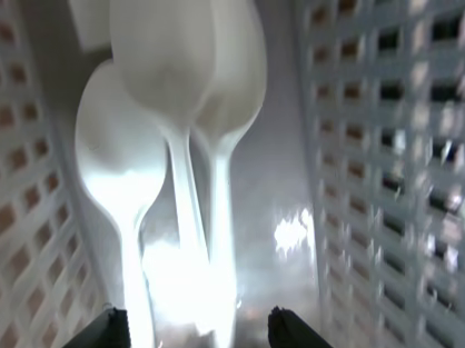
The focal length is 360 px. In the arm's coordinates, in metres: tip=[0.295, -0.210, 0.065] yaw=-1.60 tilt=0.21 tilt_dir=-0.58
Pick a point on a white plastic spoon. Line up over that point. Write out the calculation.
White plastic spoon: pixel (162, 28)
Where the gripper would land: (173, 231)
Offset right in the image ~ -0.005 m
Offset up in the image ~ 0.084 m
Image right, in the arm's axes = (cos(yaw), sin(yaw)) = (cos(-1.60), sin(-1.60)) = (-0.029, -1.000)
Image up, in the arm's axes = (-sin(yaw), cos(yaw)) = (1.000, -0.029)
Move = offset right * image right + offset up * image up = -0.005 * (-0.029, -1.000) + 0.084 * (1.000, -0.029) = (0.084, 0.003) m
Target = tip + move = (0.295, -0.210) + (0.084, 0.003) = (0.379, -0.207) m
Distance to move = sqrt(0.084**2 + 0.003**2) = 0.084 m
Lined up already (within 0.02 m)? 0.084 >= 0.02, so no
